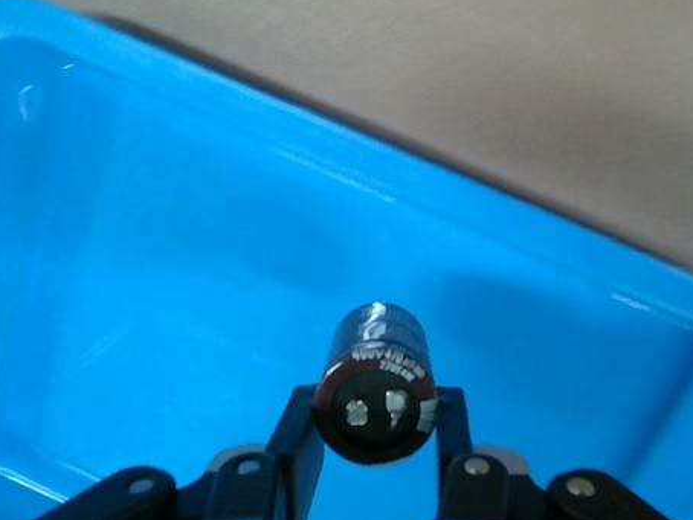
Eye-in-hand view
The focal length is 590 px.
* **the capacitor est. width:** 2.8 cm
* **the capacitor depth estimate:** 14.4 cm
